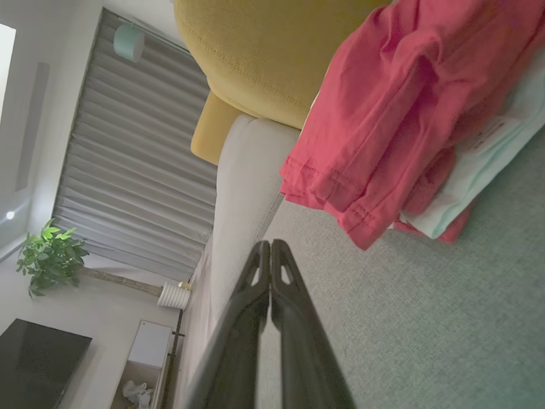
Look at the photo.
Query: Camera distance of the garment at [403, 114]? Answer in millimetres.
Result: 139 millimetres
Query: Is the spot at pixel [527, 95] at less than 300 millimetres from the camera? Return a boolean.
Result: true
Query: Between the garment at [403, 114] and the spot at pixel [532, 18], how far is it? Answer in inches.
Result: 2.5 inches
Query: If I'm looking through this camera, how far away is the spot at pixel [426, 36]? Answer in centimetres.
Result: 12.8 centimetres
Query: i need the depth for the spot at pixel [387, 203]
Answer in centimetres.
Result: 14.8 centimetres
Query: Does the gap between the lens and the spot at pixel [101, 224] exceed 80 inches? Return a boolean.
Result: true
